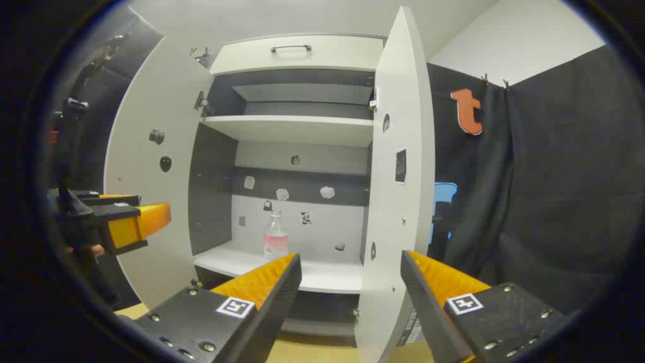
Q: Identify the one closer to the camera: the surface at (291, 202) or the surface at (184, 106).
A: surface at (184, 106)
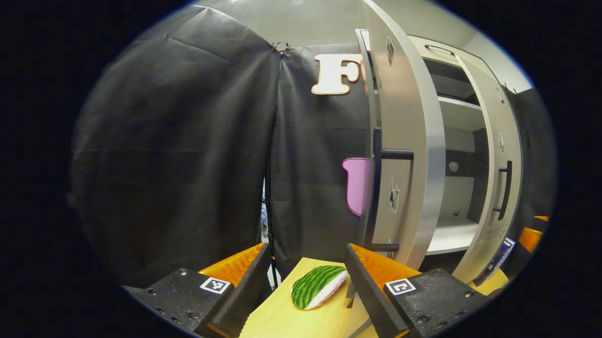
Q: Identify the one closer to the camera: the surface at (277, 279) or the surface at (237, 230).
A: surface at (237, 230)
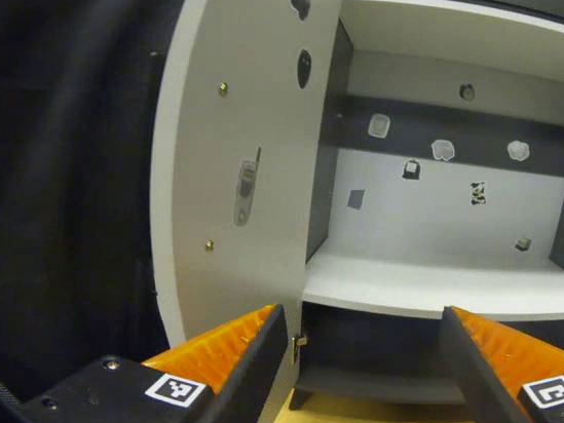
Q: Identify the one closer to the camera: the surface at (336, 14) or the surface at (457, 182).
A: surface at (336, 14)
